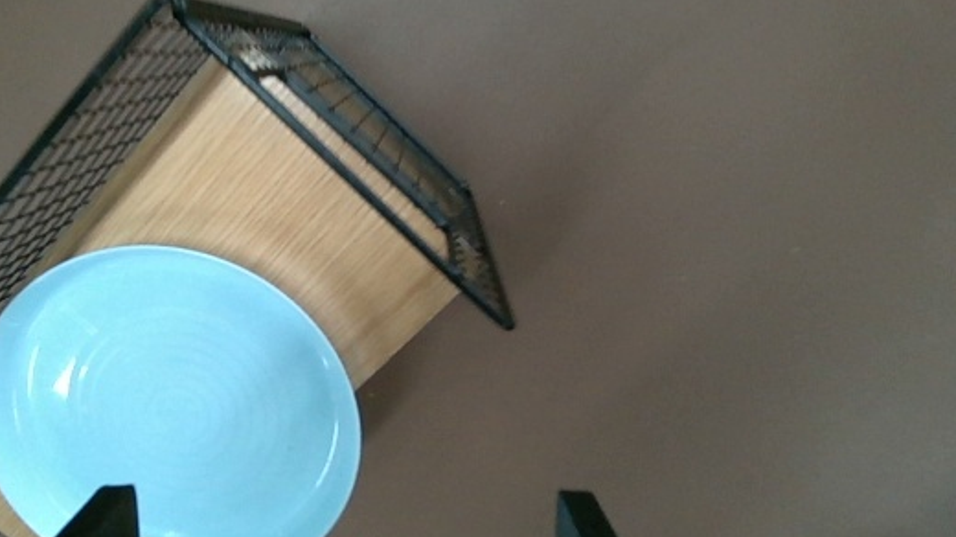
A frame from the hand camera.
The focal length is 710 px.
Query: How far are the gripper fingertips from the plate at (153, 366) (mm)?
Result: about 198 millimeters
